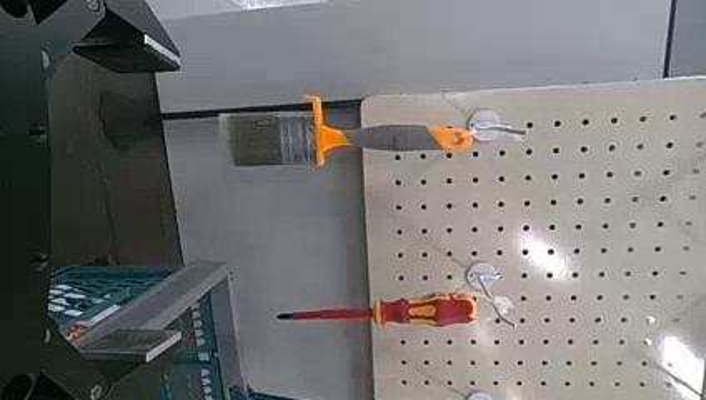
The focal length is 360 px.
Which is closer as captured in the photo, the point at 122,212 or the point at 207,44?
the point at 122,212

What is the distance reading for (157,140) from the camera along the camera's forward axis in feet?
1.484

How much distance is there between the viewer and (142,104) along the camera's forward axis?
1.409 ft

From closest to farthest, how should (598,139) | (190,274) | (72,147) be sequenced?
(190,274) → (72,147) → (598,139)

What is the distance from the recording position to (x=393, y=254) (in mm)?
436

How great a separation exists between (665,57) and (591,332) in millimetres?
320

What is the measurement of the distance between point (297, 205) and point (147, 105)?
8.58 inches

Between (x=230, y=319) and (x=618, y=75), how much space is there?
1.553 ft

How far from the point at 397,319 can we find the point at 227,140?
0.798 ft

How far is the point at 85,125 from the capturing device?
36.3cm

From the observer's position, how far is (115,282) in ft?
0.977

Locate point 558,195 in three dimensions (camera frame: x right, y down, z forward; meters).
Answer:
(0.228, -0.009, 0.404)

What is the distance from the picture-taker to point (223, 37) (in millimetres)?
426

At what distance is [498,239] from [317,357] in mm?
296

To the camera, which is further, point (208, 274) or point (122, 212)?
point (122, 212)

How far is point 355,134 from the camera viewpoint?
0.332 metres

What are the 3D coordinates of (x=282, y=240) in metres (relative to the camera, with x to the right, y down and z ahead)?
(-0.096, 0.048, 0.477)

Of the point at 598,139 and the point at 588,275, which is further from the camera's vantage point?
the point at 588,275

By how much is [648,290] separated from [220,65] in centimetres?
57.0

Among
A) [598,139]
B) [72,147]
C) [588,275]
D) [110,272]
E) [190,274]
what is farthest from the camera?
[588,275]

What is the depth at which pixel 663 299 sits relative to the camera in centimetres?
41.6

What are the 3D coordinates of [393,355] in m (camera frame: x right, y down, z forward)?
(0.049, 0.195, 0.463)

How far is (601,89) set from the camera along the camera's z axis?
0.378 metres
